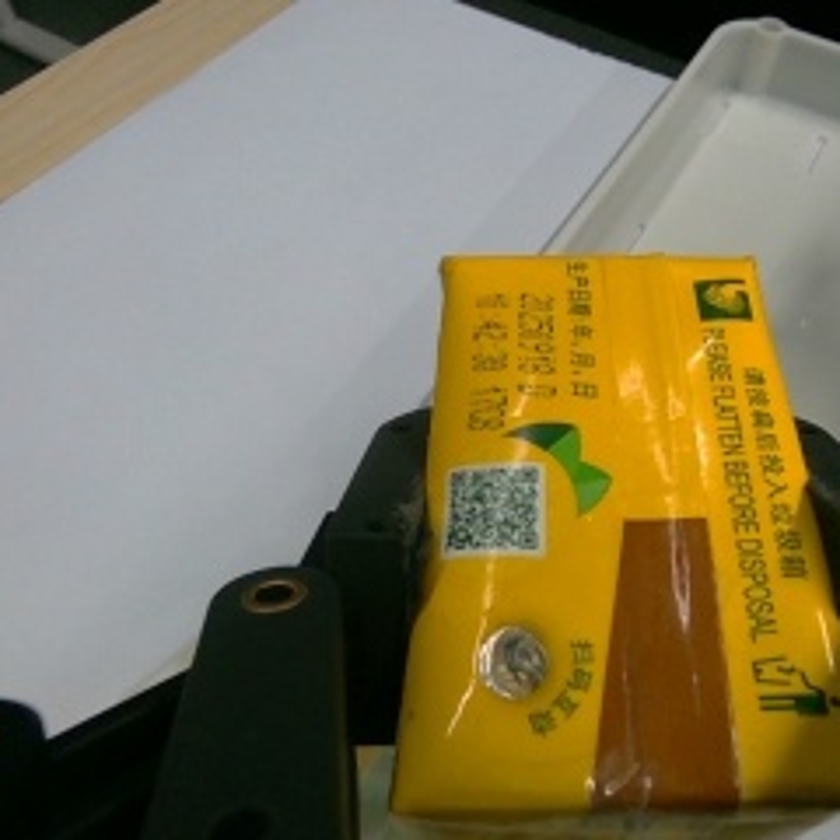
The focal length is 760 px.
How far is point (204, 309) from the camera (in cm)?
31.8
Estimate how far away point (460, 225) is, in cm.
35.8
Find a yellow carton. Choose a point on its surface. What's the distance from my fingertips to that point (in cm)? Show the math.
Where the fingertips would meet: at (593, 470), depth: about 11.4 cm
Yellow carton: at (628, 540), depth: about 8.1 cm
Forward = object depth - fingertip depth = 8.1 - 11.4 = -3.3 cm
Right of the fingertips: about 0.1 cm
Down from the fingertips: about 0.5 cm
Total distance = sqrt(forward^2 + right^2 + down^2) = sqrt((-3.3)^2 + 0.1^2 + 0.5^2) = 3.3 cm
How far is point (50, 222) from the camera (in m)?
0.336
